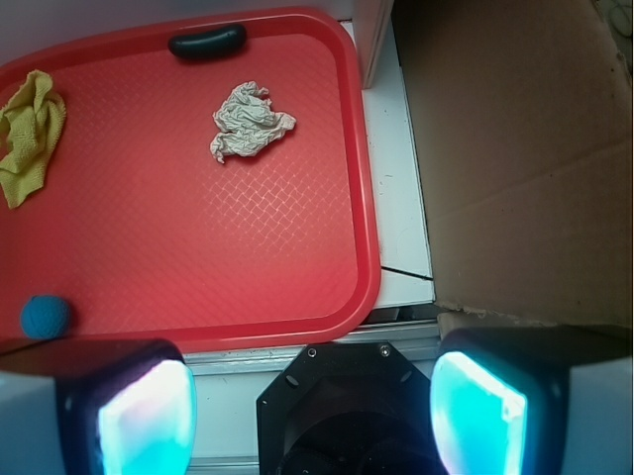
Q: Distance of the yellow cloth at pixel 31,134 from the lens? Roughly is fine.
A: 29 centimeters.
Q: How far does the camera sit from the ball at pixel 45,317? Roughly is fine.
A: 27 centimeters.
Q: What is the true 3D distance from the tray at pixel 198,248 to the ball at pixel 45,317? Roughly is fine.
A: 14 centimeters.
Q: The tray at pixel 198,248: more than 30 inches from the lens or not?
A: No.
